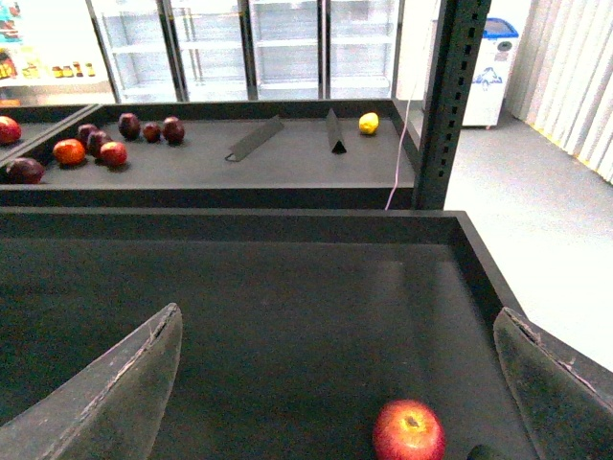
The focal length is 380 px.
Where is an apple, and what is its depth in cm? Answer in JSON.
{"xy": [409, 432], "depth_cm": 41.4}
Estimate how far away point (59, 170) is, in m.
1.171
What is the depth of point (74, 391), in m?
0.068
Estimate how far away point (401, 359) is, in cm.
57.2
